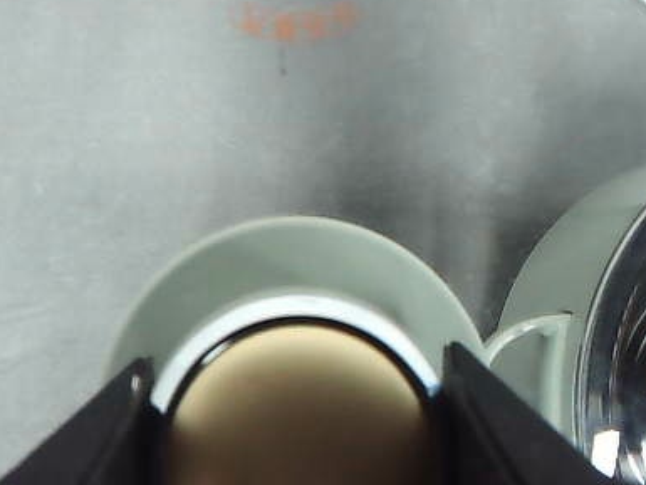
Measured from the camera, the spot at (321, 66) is 44.6 cm away.
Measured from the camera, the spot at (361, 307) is 11.4 cm away.
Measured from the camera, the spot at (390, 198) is 43.6 cm away.
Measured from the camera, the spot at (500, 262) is 43.2 cm away.
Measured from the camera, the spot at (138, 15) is 44.9 cm away.
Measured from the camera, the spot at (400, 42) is 44.9 cm away.
